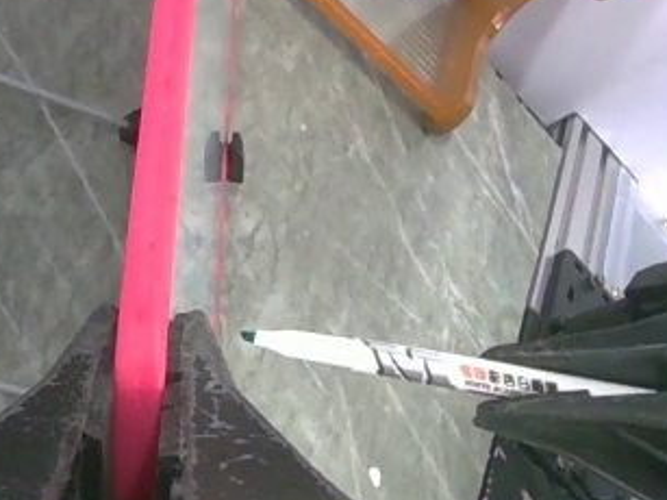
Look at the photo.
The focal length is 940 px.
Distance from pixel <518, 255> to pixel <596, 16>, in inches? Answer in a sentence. Pixel <596, 16> and pixel <518, 255> sit about 9.7 in from each other.
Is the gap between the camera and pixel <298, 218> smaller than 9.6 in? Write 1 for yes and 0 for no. 0
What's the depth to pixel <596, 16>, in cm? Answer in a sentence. The range from the camera to pixel <596, 16> is 82.7 cm.
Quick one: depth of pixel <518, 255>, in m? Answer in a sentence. The distance between the lens and pixel <518, 255> is 0.716 m.
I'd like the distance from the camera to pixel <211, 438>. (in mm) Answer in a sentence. The z-distance from the camera to pixel <211, 438> is 92 mm.
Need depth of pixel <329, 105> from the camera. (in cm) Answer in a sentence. The distance between the lens and pixel <329, 105> is 61.9 cm.
